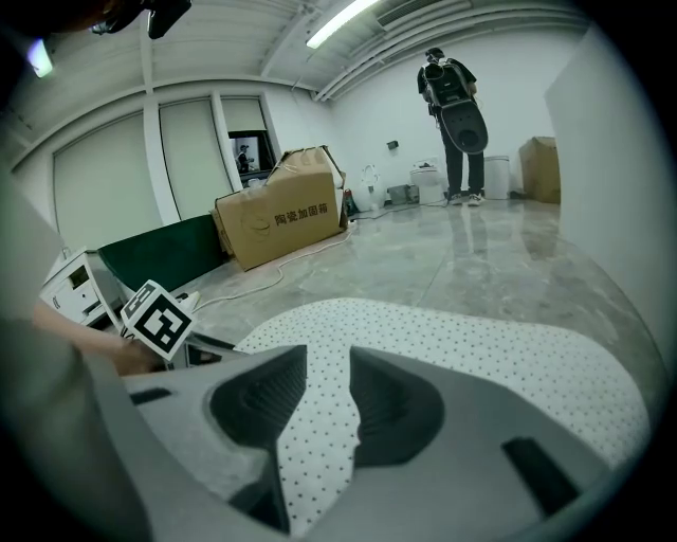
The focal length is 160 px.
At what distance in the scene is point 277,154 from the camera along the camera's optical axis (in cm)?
216.0

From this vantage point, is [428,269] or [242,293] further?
[242,293]

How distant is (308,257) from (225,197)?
1.901 feet

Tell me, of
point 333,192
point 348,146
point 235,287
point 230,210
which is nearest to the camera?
point 235,287

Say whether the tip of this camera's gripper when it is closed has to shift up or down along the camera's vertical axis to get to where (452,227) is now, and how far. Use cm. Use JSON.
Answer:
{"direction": "up", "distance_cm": 26.1}

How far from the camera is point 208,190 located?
1.623 meters

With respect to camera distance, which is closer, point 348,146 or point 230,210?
point 230,210

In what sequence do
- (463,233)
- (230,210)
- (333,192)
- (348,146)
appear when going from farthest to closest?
(348,146)
(333,192)
(230,210)
(463,233)

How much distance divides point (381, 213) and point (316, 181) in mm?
1094

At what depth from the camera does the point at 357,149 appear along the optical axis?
2.645m

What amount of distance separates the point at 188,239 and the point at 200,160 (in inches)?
49.45

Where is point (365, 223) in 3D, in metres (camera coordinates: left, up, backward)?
(-0.305, 0.391, -1.309)

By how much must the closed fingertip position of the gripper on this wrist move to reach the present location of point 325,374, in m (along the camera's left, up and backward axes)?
(-0.001, -0.090, -0.089)

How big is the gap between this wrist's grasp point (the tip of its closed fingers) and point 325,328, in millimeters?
186

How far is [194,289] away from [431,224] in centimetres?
150.3

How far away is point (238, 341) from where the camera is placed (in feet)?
1.018

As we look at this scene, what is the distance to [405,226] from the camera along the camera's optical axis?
877 mm

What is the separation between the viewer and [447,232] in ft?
1.946

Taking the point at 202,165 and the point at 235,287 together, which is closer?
the point at 235,287

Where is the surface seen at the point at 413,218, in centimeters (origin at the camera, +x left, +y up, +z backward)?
(-60.6, 37.2, -105.1)

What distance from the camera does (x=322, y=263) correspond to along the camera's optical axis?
25.43 inches

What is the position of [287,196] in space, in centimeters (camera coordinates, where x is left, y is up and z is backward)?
(25.2, 43.7, -88.4)

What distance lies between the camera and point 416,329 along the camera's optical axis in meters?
0.220

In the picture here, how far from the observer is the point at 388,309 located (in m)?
0.283

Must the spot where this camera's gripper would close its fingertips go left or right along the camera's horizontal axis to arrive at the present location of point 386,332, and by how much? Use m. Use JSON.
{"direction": "right", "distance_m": 0.097}

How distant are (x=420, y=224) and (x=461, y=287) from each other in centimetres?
67.3

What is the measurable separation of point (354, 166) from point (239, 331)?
11.286 feet
